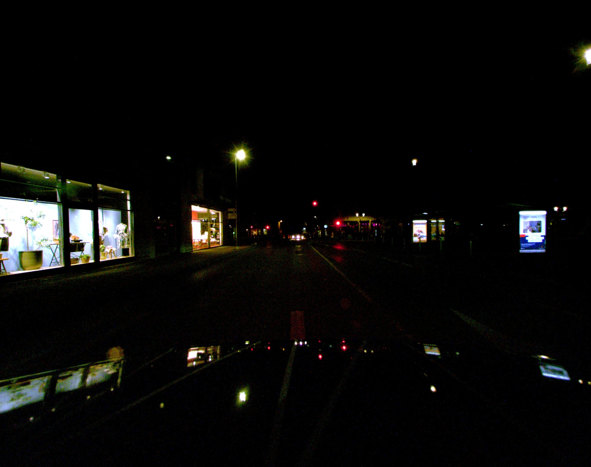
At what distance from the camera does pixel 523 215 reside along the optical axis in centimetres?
929

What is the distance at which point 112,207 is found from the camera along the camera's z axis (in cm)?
1114

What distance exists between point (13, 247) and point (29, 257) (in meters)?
0.71

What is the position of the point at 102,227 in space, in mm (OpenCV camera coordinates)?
(-8949, -370, 9570)

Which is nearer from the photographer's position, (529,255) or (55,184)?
(55,184)

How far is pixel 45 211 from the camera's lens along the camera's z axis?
7450 millimetres

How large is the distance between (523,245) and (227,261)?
570 inches

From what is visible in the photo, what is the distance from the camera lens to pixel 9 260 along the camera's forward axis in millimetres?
6570

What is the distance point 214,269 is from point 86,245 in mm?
5368

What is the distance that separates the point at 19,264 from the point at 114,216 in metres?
4.15

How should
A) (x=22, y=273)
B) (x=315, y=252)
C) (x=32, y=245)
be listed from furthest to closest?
(x=315, y=252) → (x=32, y=245) → (x=22, y=273)

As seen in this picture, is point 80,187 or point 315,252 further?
point 315,252

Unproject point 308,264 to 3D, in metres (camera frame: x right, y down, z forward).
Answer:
(0.61, 1.42, 10.41)

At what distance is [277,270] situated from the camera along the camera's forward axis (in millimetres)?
8931

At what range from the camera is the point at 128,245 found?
1020cm

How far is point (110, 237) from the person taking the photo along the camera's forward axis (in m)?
9.93

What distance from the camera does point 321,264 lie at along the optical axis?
10.3 m

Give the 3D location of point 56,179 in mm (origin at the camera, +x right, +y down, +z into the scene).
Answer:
(-8253, -1945, 7122)

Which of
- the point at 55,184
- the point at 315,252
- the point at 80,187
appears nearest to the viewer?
the point at 55,184

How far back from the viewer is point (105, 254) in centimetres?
956

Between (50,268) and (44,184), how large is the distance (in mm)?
3464

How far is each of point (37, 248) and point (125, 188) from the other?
3.76 meters

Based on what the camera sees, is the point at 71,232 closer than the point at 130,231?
Yes
